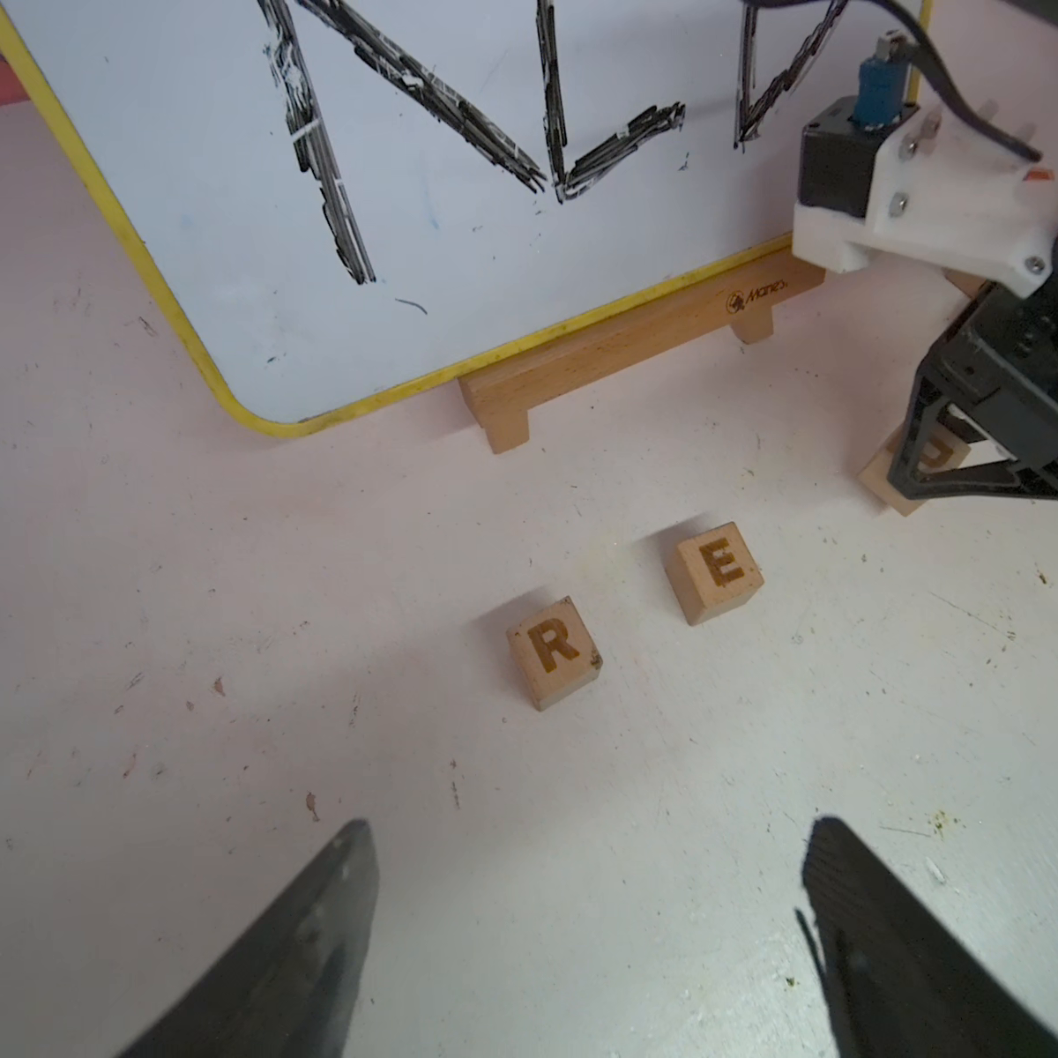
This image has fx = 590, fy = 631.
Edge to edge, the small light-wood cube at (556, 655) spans 2.9 cm.
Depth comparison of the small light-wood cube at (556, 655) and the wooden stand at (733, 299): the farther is the wooden stand.
